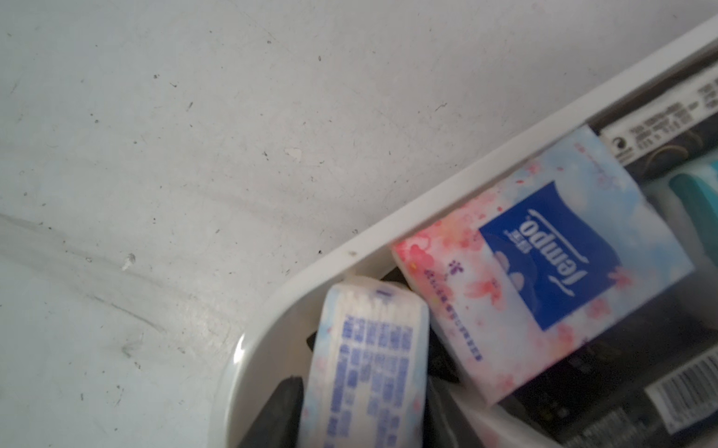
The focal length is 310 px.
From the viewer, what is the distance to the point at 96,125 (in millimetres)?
159

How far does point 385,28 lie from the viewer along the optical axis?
16.1 cm

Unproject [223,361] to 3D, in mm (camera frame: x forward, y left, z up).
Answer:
(148, 63, -59)

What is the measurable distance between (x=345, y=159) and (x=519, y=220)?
3.42 inches

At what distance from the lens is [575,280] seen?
3.58 inches

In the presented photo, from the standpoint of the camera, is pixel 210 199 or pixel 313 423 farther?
pixel 210 199

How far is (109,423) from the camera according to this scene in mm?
146

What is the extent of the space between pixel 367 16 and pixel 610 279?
0.501ft

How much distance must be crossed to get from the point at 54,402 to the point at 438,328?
0.179 metres

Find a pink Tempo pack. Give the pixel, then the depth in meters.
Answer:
(544, 257), 0.092 meters

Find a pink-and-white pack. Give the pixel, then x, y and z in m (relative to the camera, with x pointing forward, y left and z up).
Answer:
[371, 348], at (0.077, -0.003, -0.028)

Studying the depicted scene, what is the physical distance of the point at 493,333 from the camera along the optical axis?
0.297 feet

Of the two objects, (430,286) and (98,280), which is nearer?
(430,286)

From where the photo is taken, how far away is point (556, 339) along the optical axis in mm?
89

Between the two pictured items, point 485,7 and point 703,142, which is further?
point 485,7

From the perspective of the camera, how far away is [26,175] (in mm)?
158

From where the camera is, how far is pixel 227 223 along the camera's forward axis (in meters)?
0.153

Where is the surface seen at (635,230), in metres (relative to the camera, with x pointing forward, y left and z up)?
(0.093, -0.083, -0.002)

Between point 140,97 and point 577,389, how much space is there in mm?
221
